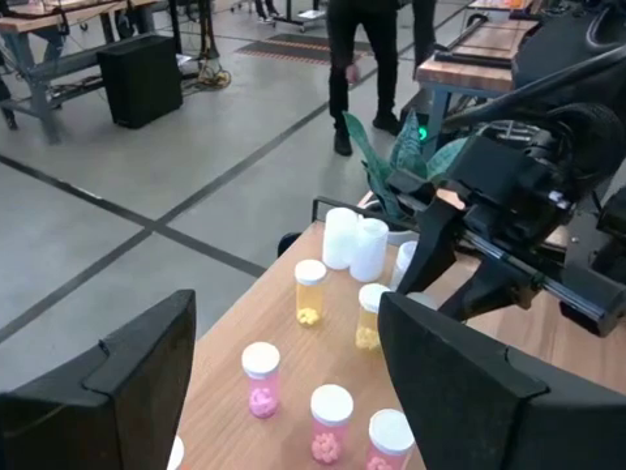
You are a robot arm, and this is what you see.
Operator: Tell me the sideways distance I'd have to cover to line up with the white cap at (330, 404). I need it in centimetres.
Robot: right 3.6
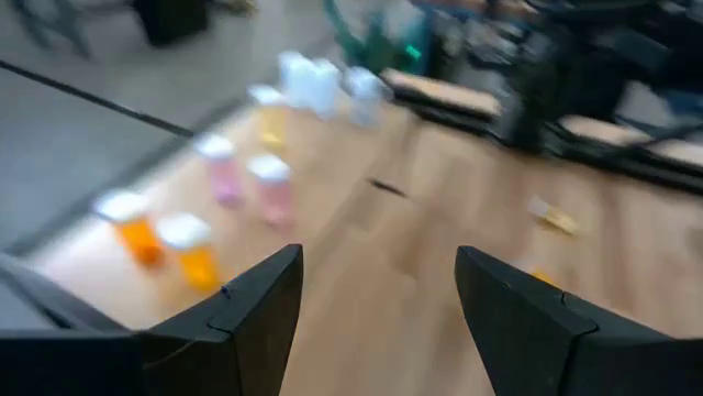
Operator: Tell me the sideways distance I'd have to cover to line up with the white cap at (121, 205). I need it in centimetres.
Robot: left 17.9
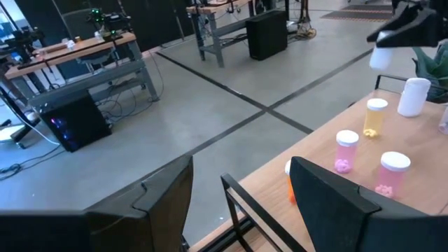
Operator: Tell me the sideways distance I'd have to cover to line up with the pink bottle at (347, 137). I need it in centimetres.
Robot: right 15.1
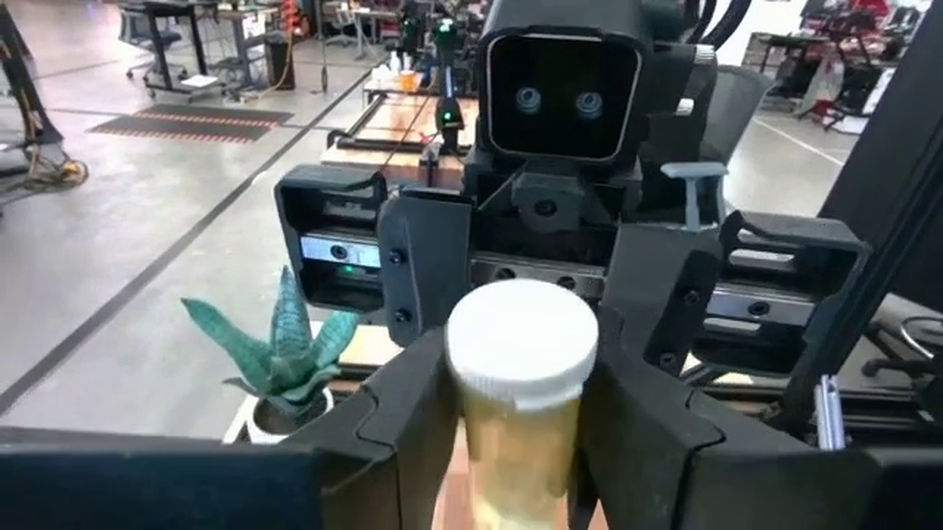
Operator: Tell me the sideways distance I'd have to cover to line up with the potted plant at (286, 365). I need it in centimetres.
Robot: left 20.4
